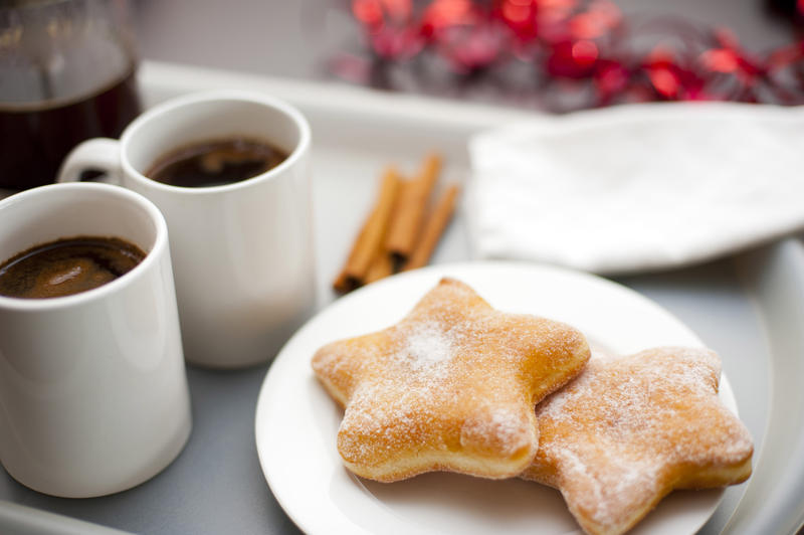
1. I'm about to grab the stack of cinnamon sticks. How wide is it?
1: 1.4 inches 2: 0.8 inches 3: 0.5 inches
1
2. What's the end-to-end length of the white mug at (224,221)?
1: 2.3 inches 2: 4.5 inches 3: 16.2 inches 4: 8.5 inches
2
3. Estimate the star-shaped doughnut at (447,387)'s real width, not how big it looks in the image.
1: 0.8 inches 2: 3.6 inches 3: 1.7 inches 4: 7.9 inches
2
4. How far is the stack of cinnamon sticks from me, looking through this camera?
1: 22.2 inches 2: 93.2 inches 3: 190.9 inches 4: 45.5 inches
1
5. If I drew a straight line from the star-shaped doughnut at (447,387) to the white mug at (224,221), how long would it be?
1: 2.4 inches 2: 4.3 inches
2
6. I'm about to grab the cinnamon stick at (370,234). How wide is it, in inches?
0.5 inches
